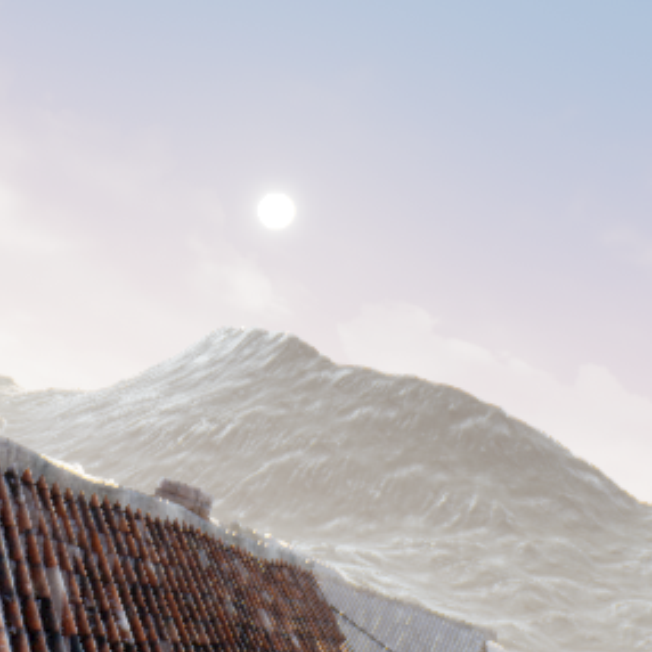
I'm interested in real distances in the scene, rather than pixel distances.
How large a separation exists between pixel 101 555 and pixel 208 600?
1.71m

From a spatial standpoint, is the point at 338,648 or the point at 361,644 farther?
the point at 361,644

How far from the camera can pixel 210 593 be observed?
23.8 feet

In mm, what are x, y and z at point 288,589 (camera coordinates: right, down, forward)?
(-646, 3145, 9914)

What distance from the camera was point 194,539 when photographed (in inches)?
301

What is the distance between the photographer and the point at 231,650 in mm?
6919

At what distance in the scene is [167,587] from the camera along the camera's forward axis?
642 cm

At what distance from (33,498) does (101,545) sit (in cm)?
82

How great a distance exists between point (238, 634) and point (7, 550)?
3251 mm

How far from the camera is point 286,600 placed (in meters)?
9.52

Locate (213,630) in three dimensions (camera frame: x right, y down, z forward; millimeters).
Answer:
(-1086, 2539, 6801)

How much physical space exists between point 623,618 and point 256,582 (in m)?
95.4

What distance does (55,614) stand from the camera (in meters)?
4.61

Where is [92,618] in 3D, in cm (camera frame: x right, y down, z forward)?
(-162, 191, 508)

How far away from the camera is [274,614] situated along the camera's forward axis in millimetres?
8760

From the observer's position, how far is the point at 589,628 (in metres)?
91.1

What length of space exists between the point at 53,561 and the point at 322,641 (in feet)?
18.5

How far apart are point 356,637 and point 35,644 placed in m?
31.4

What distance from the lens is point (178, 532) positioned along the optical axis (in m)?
7.33
